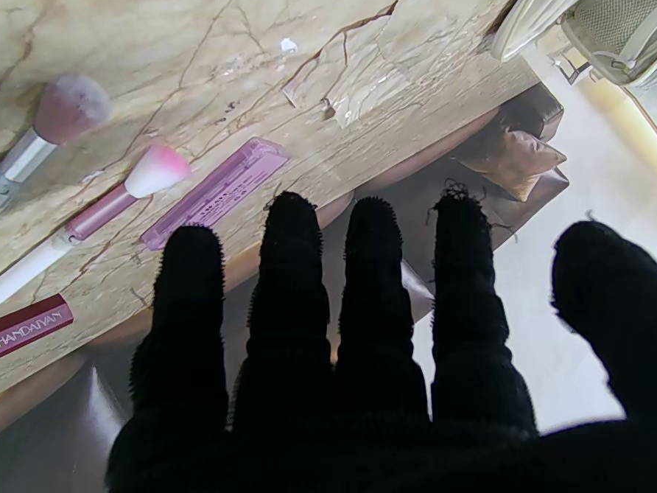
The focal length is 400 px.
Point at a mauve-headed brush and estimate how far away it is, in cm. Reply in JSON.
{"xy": [72, 112], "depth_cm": 13.9}
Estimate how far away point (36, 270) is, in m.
0.220
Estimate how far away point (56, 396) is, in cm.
43.7
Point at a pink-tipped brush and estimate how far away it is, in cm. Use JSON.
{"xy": [160, 169], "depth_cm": 21.0}
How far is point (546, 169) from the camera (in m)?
0.823
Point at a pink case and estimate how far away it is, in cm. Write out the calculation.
Location: (258, 158)
Edges: (152, 249), (275, 144)
Apparent size = sqrt((275 - 152)**2 + (249 - 144)**2) = 162 px
Physical size ~ 12.3 cm
Distance from the camera = focal length * physical size / apparent size = 400 * 12.3 / 162 = 30.4 cm
